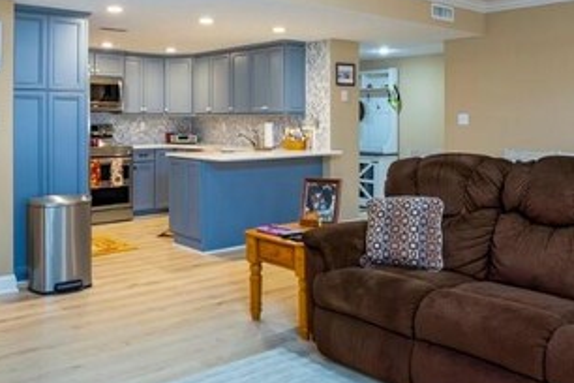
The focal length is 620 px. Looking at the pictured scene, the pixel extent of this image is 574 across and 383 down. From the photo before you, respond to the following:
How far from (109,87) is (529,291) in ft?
21.0

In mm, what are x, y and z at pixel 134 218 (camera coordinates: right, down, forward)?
(-1989, 327, 8170)

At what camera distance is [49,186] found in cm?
531

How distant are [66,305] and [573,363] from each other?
3.44 m

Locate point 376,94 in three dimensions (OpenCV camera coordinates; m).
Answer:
(1.41, -1.55, 9.69)

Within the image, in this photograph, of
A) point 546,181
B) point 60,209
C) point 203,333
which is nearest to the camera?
point 546,181

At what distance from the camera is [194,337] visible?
3.90 metres

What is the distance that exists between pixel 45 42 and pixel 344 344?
3.61 m

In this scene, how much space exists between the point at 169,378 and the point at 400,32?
443 cm

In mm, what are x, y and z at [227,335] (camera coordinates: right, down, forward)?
(-360, 858, 3923)

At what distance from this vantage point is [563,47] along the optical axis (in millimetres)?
5986

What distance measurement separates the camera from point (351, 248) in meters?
3.62

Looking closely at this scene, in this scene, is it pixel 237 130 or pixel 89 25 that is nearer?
pixel 89 25

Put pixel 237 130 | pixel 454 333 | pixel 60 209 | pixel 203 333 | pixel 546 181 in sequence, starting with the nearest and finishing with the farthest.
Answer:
1. pixel 454 333
2. pixel 546 181
3. pixel 203 333
4. pixel 60 209
5. pixel 237 130

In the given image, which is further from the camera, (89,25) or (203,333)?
(89,25)

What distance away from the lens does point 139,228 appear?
7.57m

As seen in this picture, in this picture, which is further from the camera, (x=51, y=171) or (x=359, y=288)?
(x=51, y=171)

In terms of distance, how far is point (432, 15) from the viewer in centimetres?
597

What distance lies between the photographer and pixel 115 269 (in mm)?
5587

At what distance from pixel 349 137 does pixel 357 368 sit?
4.21m

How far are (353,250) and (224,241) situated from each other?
2919 millimetres

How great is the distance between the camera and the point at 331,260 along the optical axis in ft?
11.7

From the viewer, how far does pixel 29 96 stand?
511 cm
